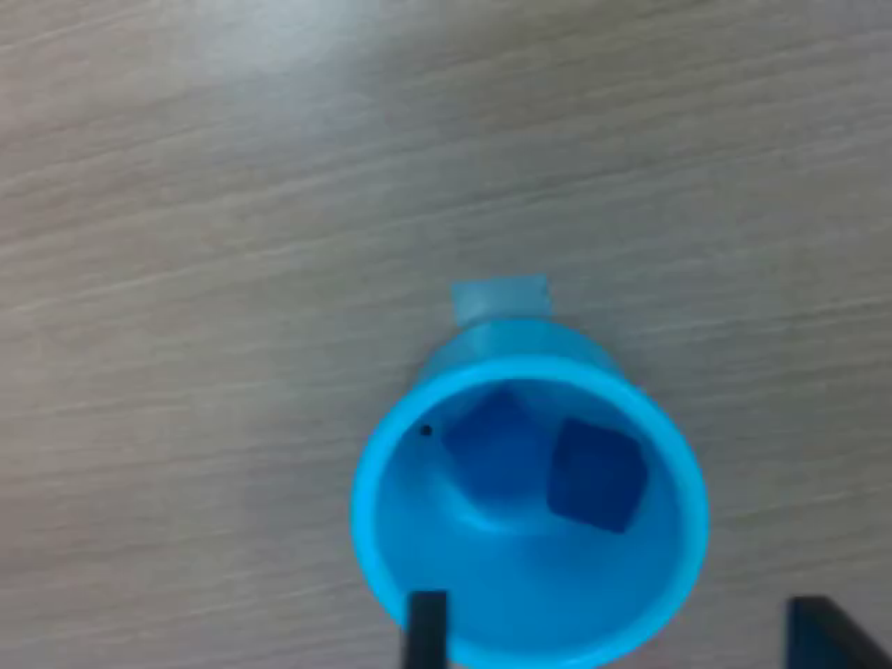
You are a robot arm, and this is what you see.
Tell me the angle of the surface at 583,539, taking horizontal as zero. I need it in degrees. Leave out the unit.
86
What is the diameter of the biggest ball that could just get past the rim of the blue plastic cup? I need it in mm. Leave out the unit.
90
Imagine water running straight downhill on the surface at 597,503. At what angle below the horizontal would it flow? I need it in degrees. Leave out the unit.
13
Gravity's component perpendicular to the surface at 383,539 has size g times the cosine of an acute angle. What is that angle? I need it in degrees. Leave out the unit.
85
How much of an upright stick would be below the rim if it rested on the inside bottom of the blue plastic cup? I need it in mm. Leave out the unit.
71
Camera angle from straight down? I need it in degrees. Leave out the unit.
17
